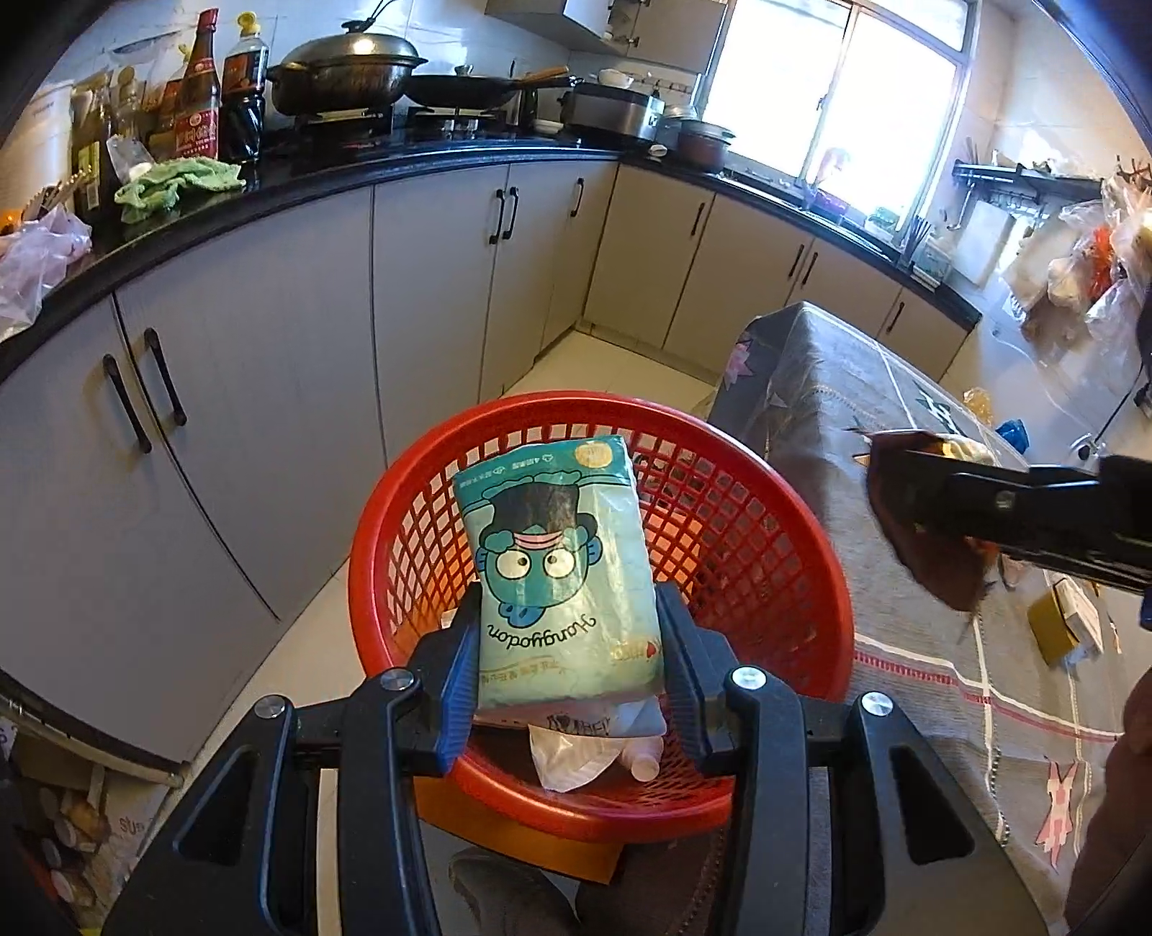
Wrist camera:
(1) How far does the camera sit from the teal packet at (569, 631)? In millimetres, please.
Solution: 94 millimetres
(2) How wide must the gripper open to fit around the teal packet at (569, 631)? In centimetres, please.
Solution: 4.0 centimetres
